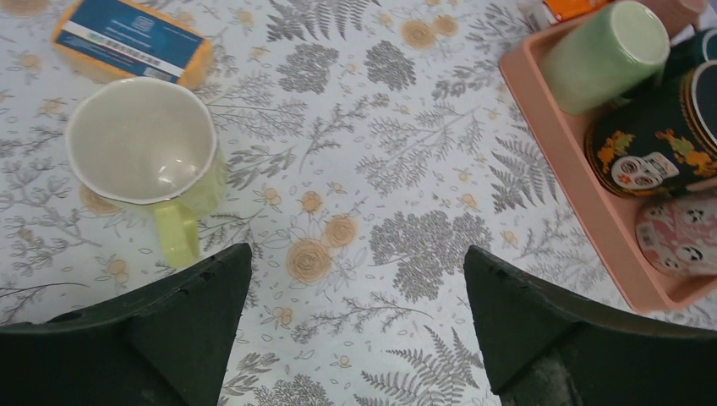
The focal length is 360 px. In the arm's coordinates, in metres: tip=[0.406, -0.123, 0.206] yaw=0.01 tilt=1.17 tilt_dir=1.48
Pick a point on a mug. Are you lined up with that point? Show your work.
Mug: pixel (148, 162)
Where the gripper would land if lowered straight down: (312, 286)
Error right in the picture: about -0.144 m
Error up in the picture: about 0.097 m
Picture right, in the arm's axes = (cos(yaw), sin(yaw)) = (cos(0.01), sin(0.01)) = (1.000, 0.010)
Picture up, in the arm's axes = (-sin(yaw), cos(yaw)) = (-0.010, 1.000)
Move = error right * picture right + error up * picture up = -0.144 * (1.000, 0.010) + 0.097 * (-0.010, 1.000) = (-0.145, 0.096) m
New position = tip + move = (0.406, -0.123) + (-0.145, 0.096) = (0.261, -0.027) m
Length of the move = sqrt((-0.145)^2 + 0.096^2) = 0.174 m
Lined up (within 0.02 m)? 0.174 >= 0.02, so no
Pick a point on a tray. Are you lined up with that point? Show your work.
Tray: pixel (653, 291)
Where the gripper would land if lowered straight down: (312, 286)
Error right in the picture: about 0.346 m
Error up in the picture: about -0.004 m
Picture right, in the arm's axes = (cos(yaw), sin(yaw)) = (cos(0.01), sin(0.01)) = (1.000, 0.010)
Picture up, in the arm's axes = (-sin(yaw), cos(yaw)) = (-0.010, 1.000)
Move = error right * picture right + error up * picture up = 0.346 * (1.000, 0.010) + (-0.004) * (-0.010, 1.000) = (0.346, -0.001) m
New position = tip + move = (0.406, -0.123) + (0.346, -0.001) = (0.752, -0.124) m
Length of the move = sqrt(0.346^2 + (-0.001)^2) = 0.346 m
Lined up (within 0.02 m)? 0.346 >= 0.02, so no
